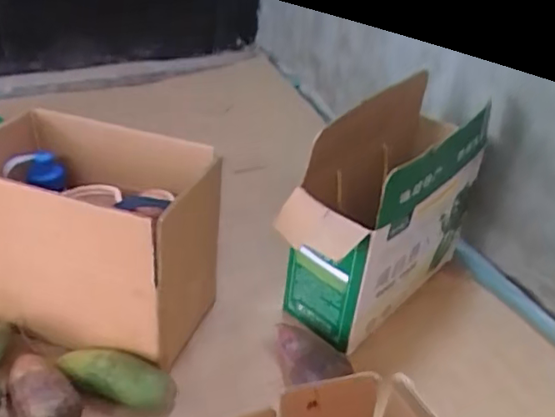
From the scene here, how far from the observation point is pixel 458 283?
1.076m

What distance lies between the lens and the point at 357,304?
873 millimetres

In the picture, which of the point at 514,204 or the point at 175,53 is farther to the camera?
the point at 175,53

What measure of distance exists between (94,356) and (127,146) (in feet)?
1.096

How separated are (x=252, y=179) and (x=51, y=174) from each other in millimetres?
492

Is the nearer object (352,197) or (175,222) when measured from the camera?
(175,222)

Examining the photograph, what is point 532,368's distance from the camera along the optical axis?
0.939 metres

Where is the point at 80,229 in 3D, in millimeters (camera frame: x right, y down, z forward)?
(-240, 26, 709)

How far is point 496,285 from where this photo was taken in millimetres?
1087

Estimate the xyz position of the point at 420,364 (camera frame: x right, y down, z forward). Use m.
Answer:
(0.232, 0.252, 0.944)

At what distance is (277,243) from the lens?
3.394 ft

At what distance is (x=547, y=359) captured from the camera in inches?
37.11

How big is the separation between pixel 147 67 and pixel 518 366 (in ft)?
3.984

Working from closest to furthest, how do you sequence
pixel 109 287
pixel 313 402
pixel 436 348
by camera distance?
pixel 313 402, pixel 109 287, pixel 436 348

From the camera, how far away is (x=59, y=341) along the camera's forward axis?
2.900ft

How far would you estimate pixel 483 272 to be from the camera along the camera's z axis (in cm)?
111.5

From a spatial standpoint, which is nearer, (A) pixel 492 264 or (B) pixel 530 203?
(B) pixel 530 203

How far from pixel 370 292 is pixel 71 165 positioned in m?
0.579

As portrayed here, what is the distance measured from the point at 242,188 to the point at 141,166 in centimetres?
38.6

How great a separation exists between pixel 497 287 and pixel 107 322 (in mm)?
697

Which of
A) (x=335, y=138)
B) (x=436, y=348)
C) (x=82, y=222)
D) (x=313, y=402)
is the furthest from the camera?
(x=436, y=348)

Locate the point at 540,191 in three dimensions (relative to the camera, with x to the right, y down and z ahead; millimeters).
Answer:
(459, -30, 1015)

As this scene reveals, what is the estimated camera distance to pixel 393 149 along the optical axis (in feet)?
3.584
